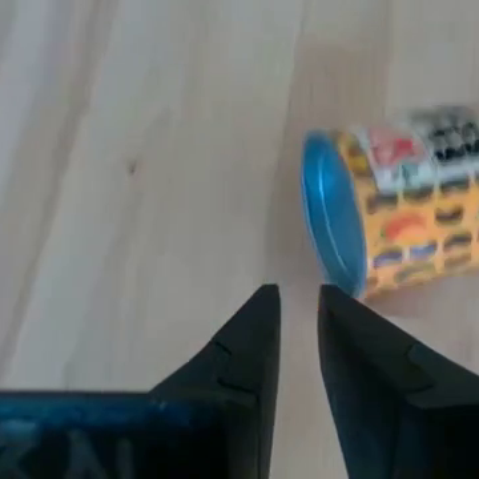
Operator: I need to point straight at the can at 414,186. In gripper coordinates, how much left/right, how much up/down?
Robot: Right: 4 centimeters, then up: 2 centimeters
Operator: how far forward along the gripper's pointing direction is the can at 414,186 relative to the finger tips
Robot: 4 centimeters
